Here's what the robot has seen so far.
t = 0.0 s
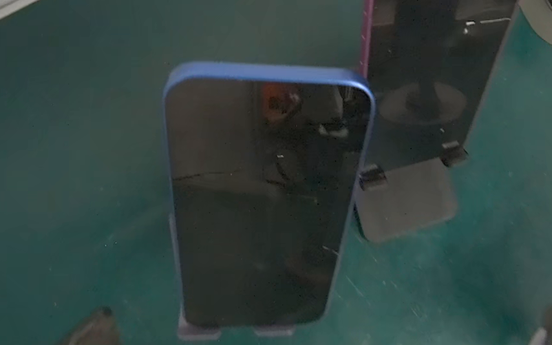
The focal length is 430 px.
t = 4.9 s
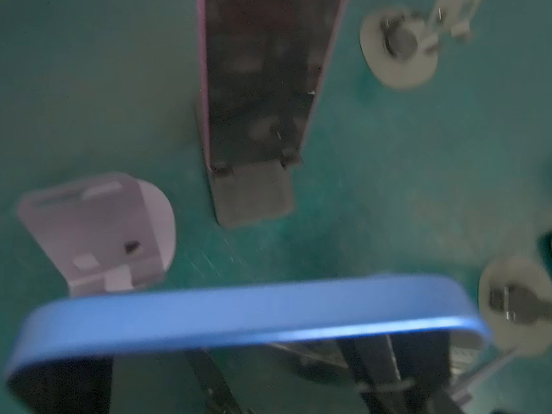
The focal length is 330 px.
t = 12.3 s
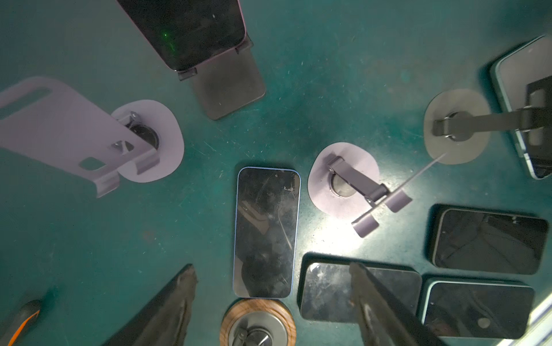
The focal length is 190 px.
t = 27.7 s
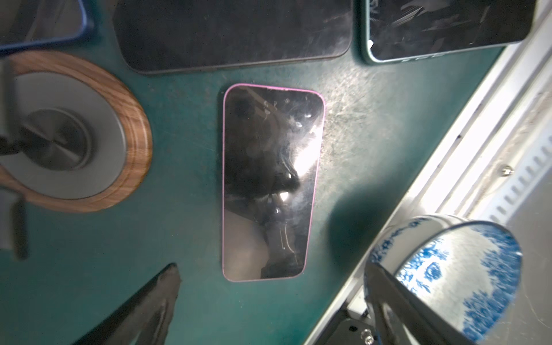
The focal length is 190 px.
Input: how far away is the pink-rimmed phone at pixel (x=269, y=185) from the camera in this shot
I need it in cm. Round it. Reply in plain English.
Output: 15 cm, roughly.
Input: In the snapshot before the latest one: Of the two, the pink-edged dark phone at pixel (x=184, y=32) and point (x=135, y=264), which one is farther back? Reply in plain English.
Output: Point (x=135, y=264), by depth.
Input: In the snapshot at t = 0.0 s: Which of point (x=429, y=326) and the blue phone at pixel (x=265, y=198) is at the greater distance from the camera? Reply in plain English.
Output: That's point (x=429, y=326).
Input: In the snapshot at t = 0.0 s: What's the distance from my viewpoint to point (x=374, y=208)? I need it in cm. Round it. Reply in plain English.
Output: Point (x=374, y=208) sits about 30 cm away.
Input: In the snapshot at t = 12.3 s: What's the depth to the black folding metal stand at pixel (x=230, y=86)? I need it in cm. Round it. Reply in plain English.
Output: 21 cm.
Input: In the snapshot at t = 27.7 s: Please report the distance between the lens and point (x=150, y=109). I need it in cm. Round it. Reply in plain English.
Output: Estimated at 13 cm.
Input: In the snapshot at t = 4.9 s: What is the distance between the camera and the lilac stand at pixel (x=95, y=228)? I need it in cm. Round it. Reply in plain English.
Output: The lilac stand at pixel (x=95, y=228) sits about 17 cm away.
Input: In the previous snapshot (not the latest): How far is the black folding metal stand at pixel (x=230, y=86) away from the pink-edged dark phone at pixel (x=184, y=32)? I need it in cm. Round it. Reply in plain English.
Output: roughly 8 cm
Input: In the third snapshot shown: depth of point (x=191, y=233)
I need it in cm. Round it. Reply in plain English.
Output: The depth is 23 cm.
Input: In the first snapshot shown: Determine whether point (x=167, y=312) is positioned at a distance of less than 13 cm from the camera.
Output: no
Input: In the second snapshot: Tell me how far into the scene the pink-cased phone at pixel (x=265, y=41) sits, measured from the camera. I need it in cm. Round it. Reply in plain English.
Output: I'd estimate 16 cm.
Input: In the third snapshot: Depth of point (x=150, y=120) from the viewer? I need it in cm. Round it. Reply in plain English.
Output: It's roughly 22 cm from the lens.
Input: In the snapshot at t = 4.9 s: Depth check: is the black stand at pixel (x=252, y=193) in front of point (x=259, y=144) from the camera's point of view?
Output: no
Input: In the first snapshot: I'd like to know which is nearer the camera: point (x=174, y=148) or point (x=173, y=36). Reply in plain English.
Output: The closer one is point (x=174, y=148).
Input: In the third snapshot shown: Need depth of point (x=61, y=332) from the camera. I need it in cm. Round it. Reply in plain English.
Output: Close to 23 cm.
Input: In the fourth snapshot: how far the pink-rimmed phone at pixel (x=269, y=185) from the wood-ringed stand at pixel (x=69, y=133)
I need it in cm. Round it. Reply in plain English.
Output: That's roughly 12 cm.
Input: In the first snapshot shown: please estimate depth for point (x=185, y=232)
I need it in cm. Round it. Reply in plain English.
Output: It's about 18 cm away.
